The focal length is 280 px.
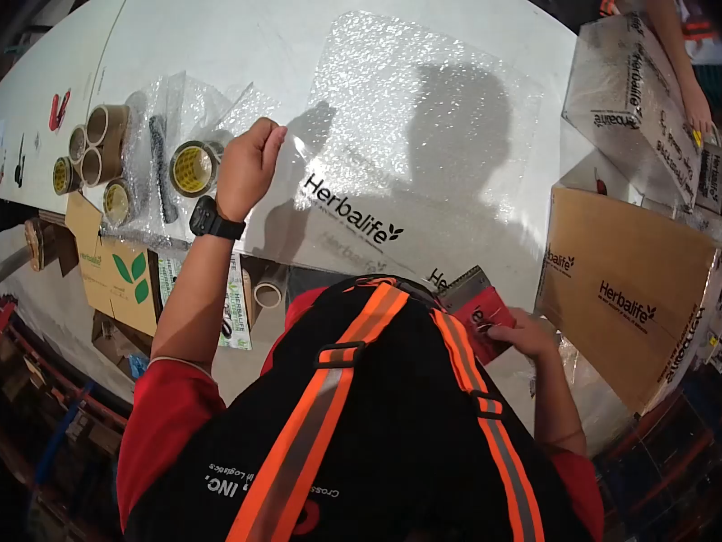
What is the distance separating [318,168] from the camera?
1.513ft

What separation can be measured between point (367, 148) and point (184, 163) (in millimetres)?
338

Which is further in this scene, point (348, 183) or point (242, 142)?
point (348, 183)

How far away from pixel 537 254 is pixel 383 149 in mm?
417

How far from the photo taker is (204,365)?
318mm

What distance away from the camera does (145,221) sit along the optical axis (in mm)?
439

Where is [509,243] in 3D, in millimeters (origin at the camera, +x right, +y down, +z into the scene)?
(316, -60, 529)

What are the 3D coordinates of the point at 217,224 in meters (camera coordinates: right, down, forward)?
(-0.156, -0.051, 0.269)

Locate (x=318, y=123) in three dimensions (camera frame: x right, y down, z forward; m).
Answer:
(-0.076, -0.257, 0.432)

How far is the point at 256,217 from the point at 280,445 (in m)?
0.431

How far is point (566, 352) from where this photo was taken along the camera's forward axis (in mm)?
821

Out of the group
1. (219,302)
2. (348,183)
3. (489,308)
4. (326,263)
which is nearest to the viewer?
(219,302)

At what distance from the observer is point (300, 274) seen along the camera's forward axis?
55.1cm

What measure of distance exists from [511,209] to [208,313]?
56.1 cm

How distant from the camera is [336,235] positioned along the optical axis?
1.699ft

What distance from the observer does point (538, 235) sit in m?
0.530

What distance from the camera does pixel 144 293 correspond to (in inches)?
28.85

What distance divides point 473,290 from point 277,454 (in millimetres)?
325

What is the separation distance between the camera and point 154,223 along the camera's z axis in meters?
0.436

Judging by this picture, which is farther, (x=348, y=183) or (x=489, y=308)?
(x=348, y=183)

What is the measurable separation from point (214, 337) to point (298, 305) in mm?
196

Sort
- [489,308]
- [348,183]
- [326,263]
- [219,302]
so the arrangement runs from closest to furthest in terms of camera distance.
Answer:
[219,302] → [489,308] → [348,183] → [326,263]
